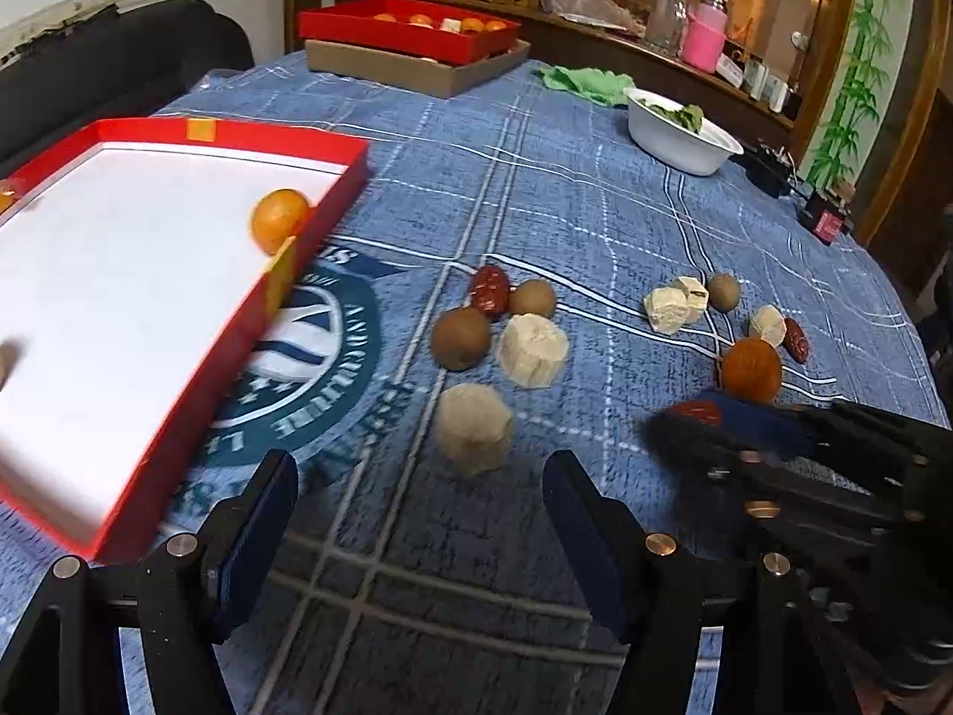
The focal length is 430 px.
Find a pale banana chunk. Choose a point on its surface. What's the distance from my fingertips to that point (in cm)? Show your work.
Where the fingertips would meet: pixel (413, 459), depth ≈ 13.1 cm
Pale banana chunk: pixel (473, 428), depth ≈ 13.7 cm
Ahead = object depth − fingertip depth = 13.7 − 13.1 = 0.6 cm
Right of the fingertips ≈ 1.9 cm
Down from the fingertips ≈ -0.8 cm
Total distance = √(ahead² + right² + down²) = √(0.6² + 1.9² + (-0.8)²) = 2.1 cm
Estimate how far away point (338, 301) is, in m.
0.189
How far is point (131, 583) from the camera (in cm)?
6.2
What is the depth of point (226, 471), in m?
0.136
